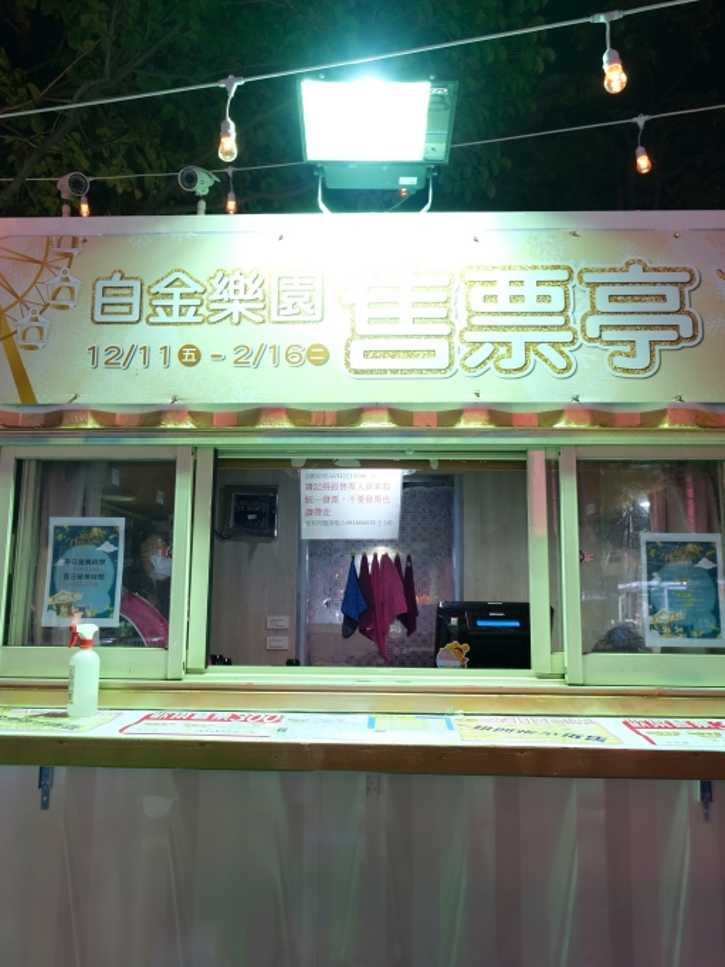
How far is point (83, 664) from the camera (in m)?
2.020
